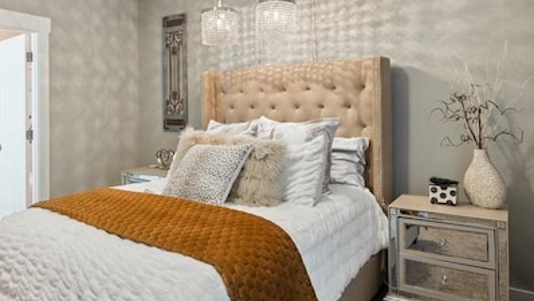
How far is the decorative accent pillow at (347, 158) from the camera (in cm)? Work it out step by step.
Edges: (350, 137), (350, 185)
Real size ≈ 32.8 cm
Size in the image = 185 − 137 = 48 px
Focal length ≈ 400 px
Depth = focal length × real size / size in the image = 400 × 32.8 / 48 = 273.3 cm
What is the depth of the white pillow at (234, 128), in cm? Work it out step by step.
Edges: (207, 124), (256, 129)
Real size ≈ 37.7 cm
Size in the image = √((256 − 207)² + (129 − 124)²) = 49 px
Depth = focal length × real size / size in the image = 400 × 37.7 / 49 = 307.8 cm
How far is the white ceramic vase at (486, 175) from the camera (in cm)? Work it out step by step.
Edges: (473, 150), (504, 205)
Real size ≈ 35.9 cm
Size in the image = √((504 − 473)² + (205 − 150)²) = 63 px
Depth = focal length × real size / size in the image = 400 × 35.9 / 63 = 227.9 cm
